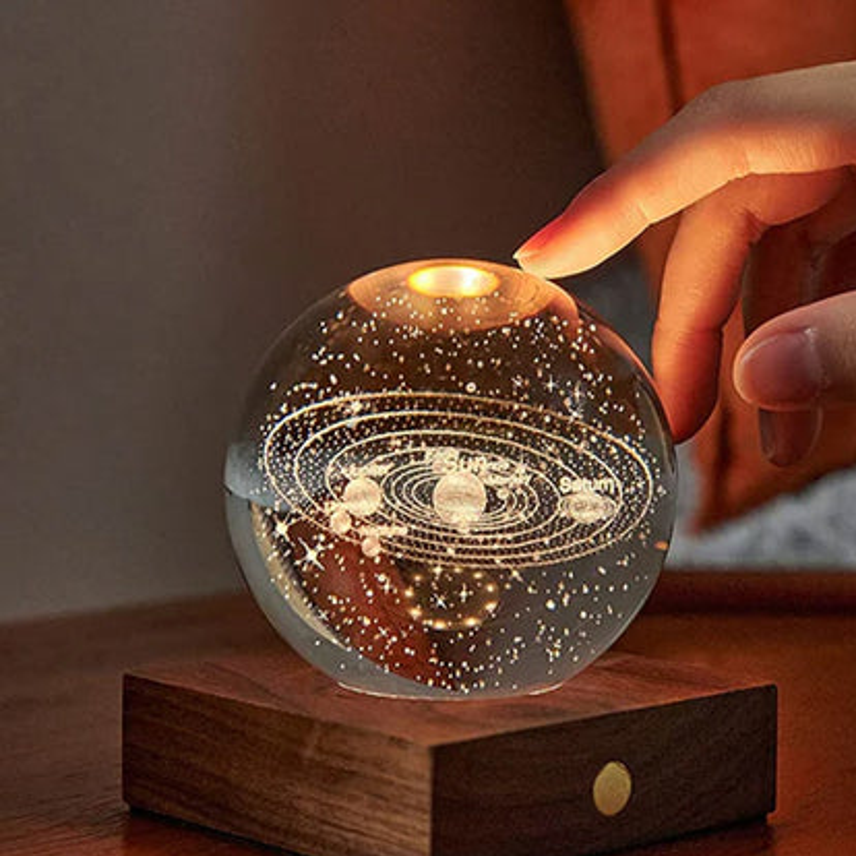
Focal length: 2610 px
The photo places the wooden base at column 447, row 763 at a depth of 14 inches.
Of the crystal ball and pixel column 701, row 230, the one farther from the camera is pixel column 701, row 230.
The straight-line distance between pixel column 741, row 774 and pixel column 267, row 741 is 3 inches.
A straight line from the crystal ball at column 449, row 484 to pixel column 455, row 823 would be 2 inches long.
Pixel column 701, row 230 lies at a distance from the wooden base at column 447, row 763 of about 6 inches.
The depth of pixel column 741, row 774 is 16 inches.
